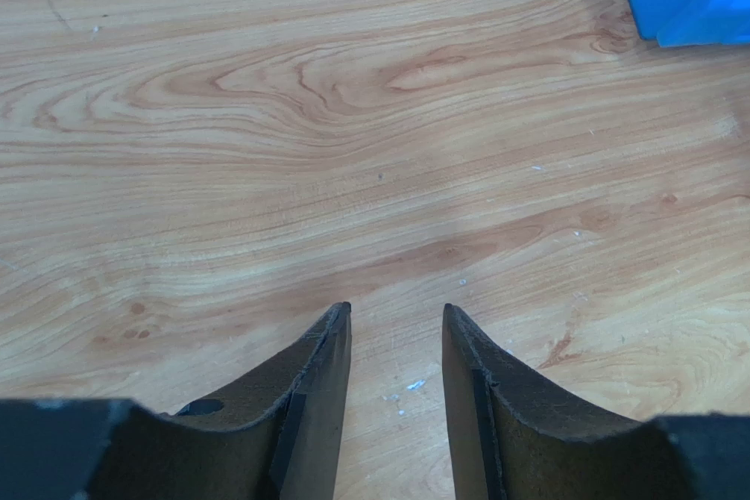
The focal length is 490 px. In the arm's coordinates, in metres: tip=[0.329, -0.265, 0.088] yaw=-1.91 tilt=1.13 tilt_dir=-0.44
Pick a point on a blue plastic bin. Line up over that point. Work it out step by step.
Blue plastic bin: at (684, 13)
Going straight down, the gripper lands at: (363, 338)
Offset right in the picture ≈ 0.152 m
Offset up in the picture ≈ 0.161 m
Picture right, in the arm's axes = (cos(yaw), sin(yaw)) = (cos(-1.91), sin(-1.91)) = (-0.333, -0.943)
Picture up, in the arm's axes = (-sin(yaw), cos(yaw)) = (0.943, -0.333)
Move = offset right · picture right + offset up · picture up = 0.152 · (-0.333, -0.943) + 0.161 · (0.943, -0.333) = (0.101, -0.197) m
New position = tip + move = (0.329, -0.265) + (0.101, -0.197) = (0.430, -0.462) m
Distance to move = √(0.101² + (-0.197)²) = 0.221 m
Lined up before moving (within 0.02 m)? 0.221 ≥ 0.02, so no
